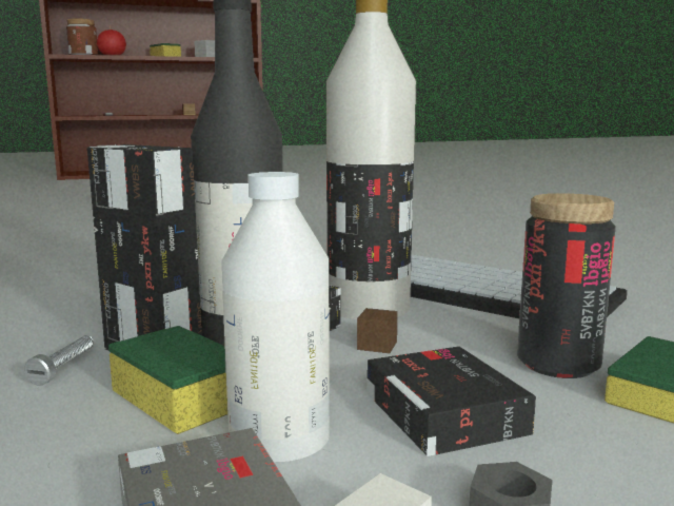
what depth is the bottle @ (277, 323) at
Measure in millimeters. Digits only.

369

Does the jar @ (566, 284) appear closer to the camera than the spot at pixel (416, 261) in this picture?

yes

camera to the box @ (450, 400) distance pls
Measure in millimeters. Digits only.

408

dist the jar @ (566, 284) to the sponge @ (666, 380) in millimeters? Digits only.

93

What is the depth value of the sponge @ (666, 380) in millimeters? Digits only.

439

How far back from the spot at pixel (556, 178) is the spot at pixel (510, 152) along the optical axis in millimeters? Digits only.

989

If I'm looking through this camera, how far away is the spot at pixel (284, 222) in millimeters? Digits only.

372

